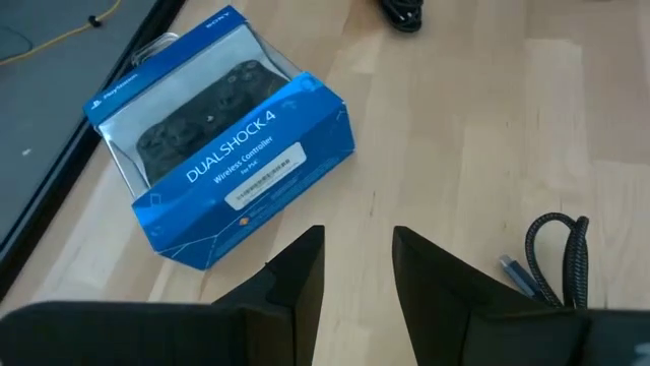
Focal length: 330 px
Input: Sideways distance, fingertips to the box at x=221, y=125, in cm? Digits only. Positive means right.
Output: -10.0
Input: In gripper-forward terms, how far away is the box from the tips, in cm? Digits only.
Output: 18.1
